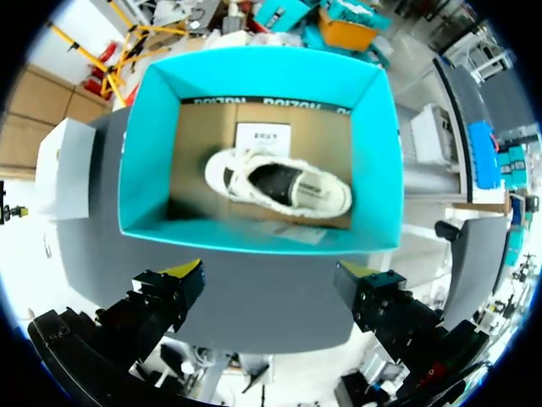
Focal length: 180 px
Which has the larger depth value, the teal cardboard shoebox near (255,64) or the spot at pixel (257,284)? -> The spot at pixel (257,284)
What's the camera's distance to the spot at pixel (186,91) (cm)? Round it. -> Approximately 29 cm
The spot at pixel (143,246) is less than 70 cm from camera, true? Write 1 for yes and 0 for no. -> 1
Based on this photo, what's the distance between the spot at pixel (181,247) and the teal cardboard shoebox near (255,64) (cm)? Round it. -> Approximately 38 cm
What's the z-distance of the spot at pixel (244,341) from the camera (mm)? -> Approximately 353 mm
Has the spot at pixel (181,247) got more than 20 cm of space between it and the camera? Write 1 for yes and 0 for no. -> 1
